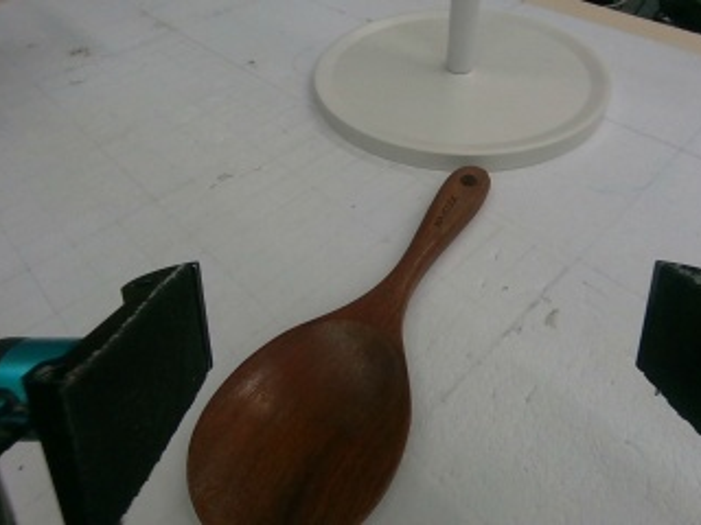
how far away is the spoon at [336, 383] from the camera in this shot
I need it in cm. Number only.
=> 17.0
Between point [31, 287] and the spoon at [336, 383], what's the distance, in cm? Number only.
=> 16.9
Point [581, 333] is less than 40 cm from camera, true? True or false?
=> true
